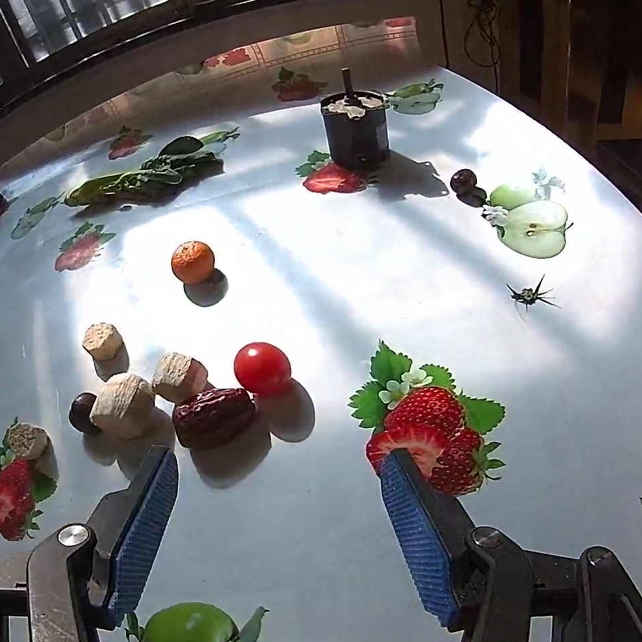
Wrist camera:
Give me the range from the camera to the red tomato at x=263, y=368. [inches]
8.3 in
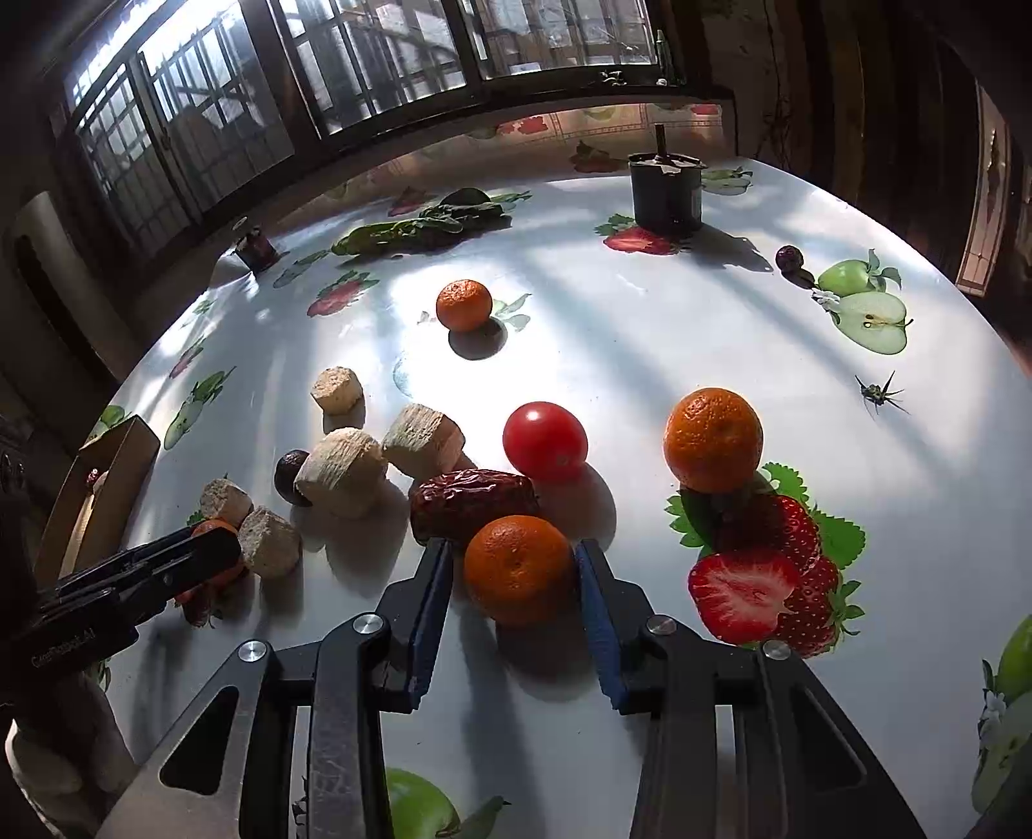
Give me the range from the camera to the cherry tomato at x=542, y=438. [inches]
5.2 in
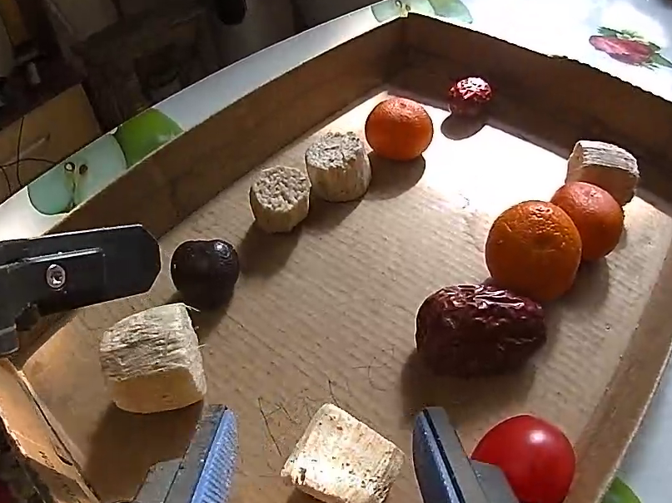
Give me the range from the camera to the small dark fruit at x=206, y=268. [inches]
7.4 in
